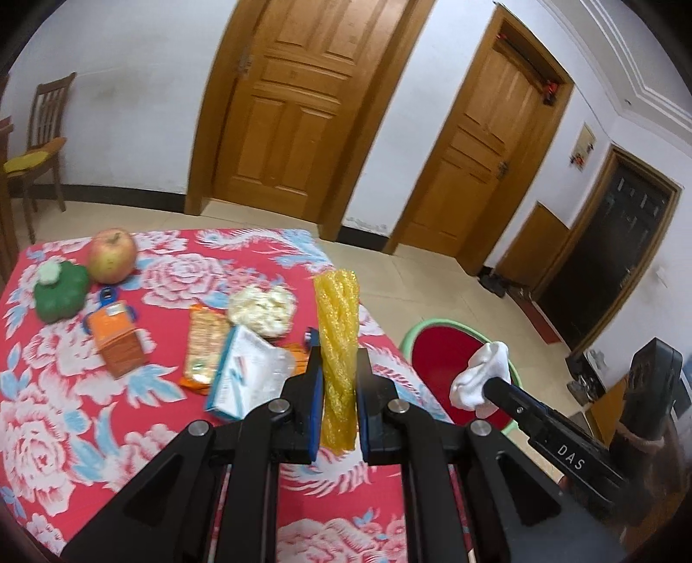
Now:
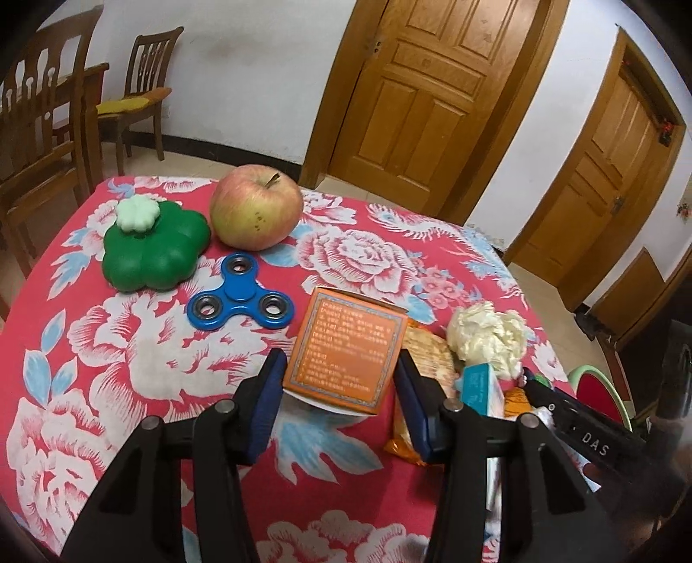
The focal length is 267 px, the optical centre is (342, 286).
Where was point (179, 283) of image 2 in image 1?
[77, 311]
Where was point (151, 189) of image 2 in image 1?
[55, 252]
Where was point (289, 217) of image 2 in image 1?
[127, 258]
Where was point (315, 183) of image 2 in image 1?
[198, 209]
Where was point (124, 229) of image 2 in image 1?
[43, 284]
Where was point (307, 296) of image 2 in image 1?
[144, 305]
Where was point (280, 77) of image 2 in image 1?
[159, 113]
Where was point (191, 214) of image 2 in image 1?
[78, 267]
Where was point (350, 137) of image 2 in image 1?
[228, 159]
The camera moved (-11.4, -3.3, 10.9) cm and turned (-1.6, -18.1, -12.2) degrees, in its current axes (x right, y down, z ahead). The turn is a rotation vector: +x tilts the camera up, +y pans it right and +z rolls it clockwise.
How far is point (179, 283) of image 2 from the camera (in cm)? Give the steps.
Same point in image 1: (77, 311)
Lens distortion: too large to triangulate
Estimated depth ≈ 16.7 cm
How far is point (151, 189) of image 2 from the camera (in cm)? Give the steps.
Same point in image 1: (55, 252)
Lens distortion: too large to triangulate
Estimated depth ≈ 23.2 cm
